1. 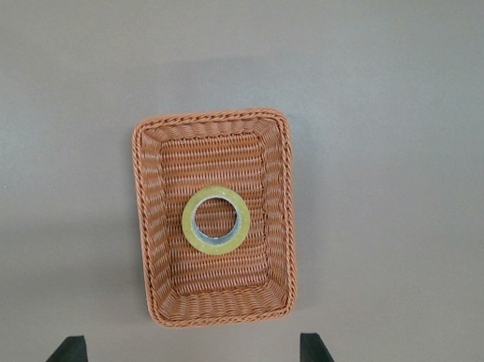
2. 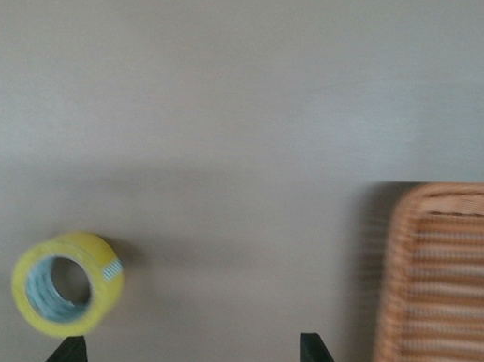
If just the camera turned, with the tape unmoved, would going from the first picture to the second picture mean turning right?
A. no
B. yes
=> B. yes
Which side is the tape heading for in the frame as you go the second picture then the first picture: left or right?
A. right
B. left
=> A. right
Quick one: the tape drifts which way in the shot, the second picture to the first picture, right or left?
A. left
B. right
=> B. right
